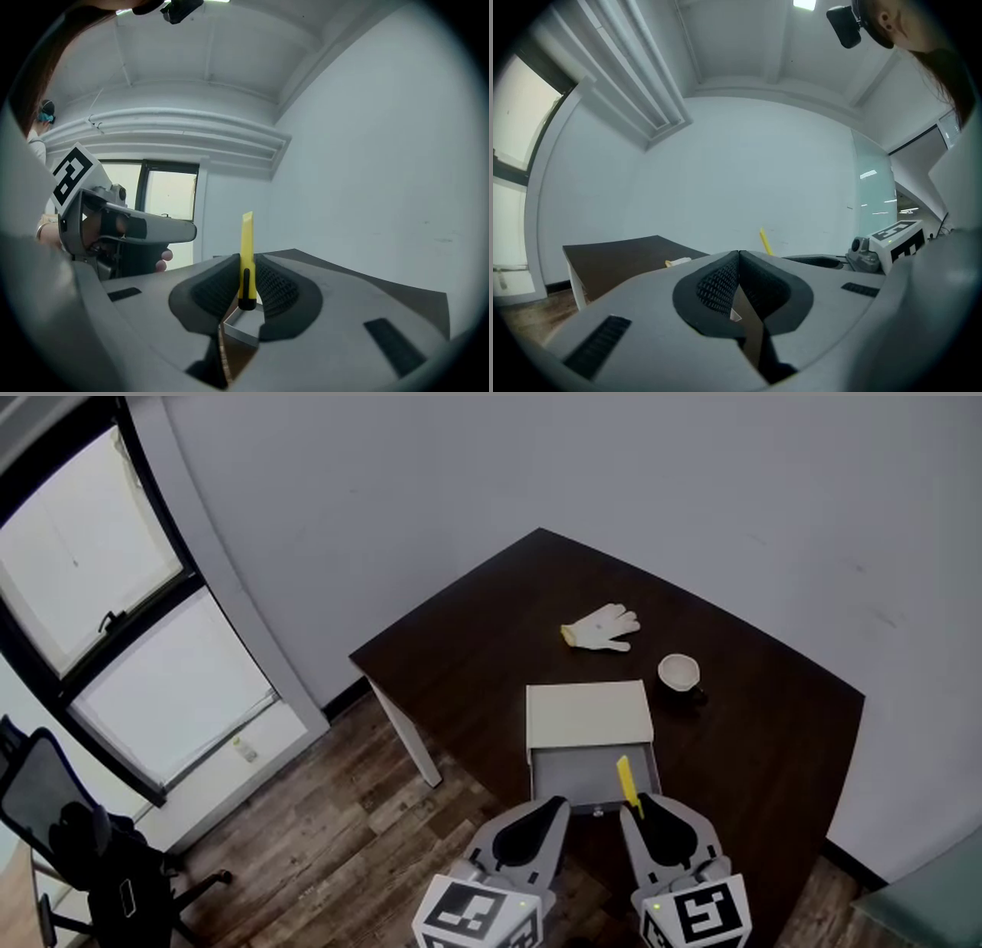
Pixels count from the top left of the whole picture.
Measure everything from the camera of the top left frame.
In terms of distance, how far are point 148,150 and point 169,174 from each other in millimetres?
511

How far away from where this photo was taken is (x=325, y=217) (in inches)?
33.90

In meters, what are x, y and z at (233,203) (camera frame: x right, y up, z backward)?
(-0.171, -0.087, -1.649)

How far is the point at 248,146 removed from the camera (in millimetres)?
1719

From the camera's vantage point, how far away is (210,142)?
1.60 metres

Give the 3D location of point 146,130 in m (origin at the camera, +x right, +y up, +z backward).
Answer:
(-1.435, 0.966, -1.231)

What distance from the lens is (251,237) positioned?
0.404 feet

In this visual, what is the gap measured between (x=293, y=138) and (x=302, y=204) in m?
0.85

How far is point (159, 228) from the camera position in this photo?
103mm

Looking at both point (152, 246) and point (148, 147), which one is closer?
point (152, 246)

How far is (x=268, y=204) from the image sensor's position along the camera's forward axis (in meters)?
1.80

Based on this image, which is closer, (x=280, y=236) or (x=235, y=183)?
(x=280, y=236)

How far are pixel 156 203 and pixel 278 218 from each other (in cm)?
191.9

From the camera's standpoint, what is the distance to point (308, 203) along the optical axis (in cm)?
106.9

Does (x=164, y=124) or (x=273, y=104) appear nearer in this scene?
(x=164, y=124)

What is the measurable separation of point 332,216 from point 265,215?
41.32 inches

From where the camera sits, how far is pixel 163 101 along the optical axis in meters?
1.38
